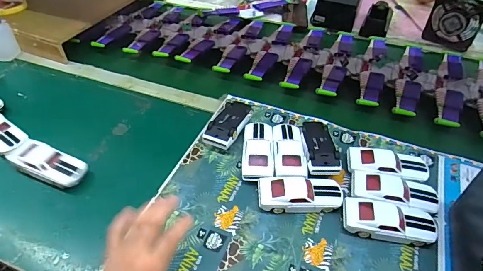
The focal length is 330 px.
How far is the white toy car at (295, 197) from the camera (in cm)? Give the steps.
Edge pixels: (258, 195), (343, 193)
Real span ≈ 13.5 cm
Span in the image = √((343 − 258)² + (195 − 193)²) = 85 px
Depth = focal length × real span / span in the image = 330 × 13.5 / 85 = 52.4 cm
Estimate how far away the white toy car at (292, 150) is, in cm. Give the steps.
Edge pixels: (288, 124), (291, 176)
Real span ≈ 9.3 cm
Span in the image = √((291 − 288)² + (176 − 124)²) = 52 px
Depth = focal length × real span / span in the image = 330 × 9.3 / 52 = 59.0 cm
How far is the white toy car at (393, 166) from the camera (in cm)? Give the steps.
Edge pixels: (346, 157), (429, 168)
Real span ≈ 14.2 cm
Span in the image = √((429 − 346)² + (168 − 157)²) = 84 px
Depth = focal length × real span / span in the image = 330 × 14.2 / 84 = 55.8 cm
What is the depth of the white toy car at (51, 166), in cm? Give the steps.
Edge pixels: (13, 150), (80, 181)
Real span ≈ 12.5 cm
Span in the image = √((80 − 13)² + (181 − 150)²) = 74 px
Depth = focal length × real span / span in the image = 330 × 12.5 / 74 = 55.7 cm
